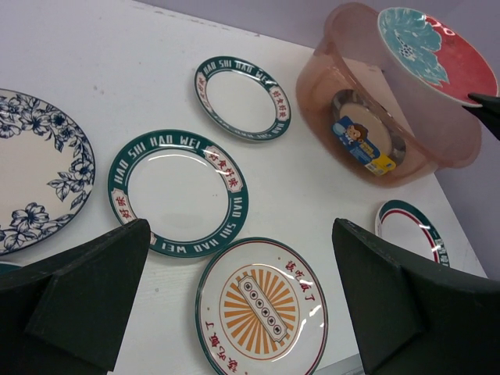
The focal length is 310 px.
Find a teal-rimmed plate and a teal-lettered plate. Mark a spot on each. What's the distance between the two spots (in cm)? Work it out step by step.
Teal-rimmed plate: pixel (401, 224), depth ~ 63.1 cm
Teal-lettered plate: pixel (240, 97), depth ~ 58.4 cm
Difference across the image ~ 41.7 cm
Depth difference = 63.1 - 58.4 = 4.7 cm
Distance = sqrt(difference across the image**2 + depth difference**2) = sqrt(41.7**2 + 4.7**2) = 42.0 cm
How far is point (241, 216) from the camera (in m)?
0.454
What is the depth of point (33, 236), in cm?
33.0
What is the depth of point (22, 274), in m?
0.080
